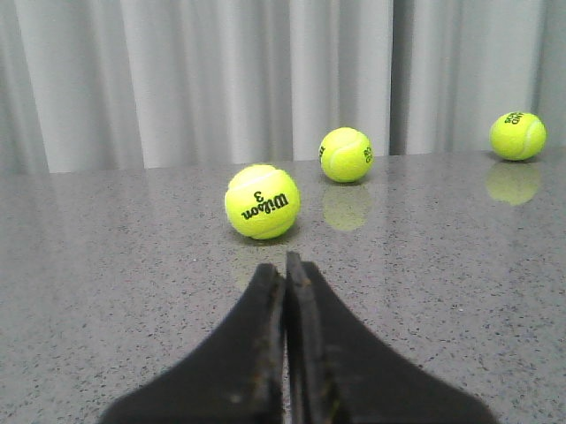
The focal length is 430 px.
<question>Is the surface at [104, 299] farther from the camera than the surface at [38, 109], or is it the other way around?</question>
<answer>The surface at [38, 109]</answer>
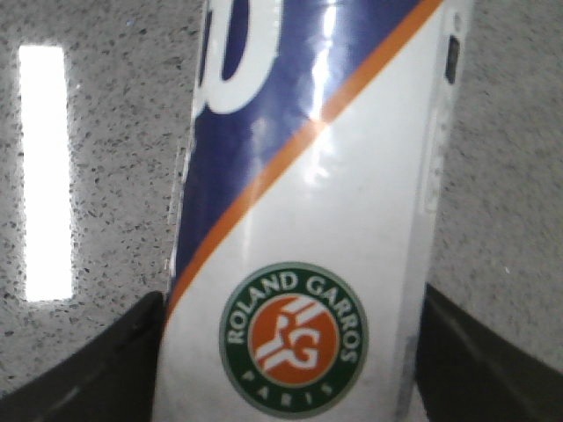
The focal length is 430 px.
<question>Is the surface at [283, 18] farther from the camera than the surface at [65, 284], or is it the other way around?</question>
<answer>The surface at [65, 284]</answer>
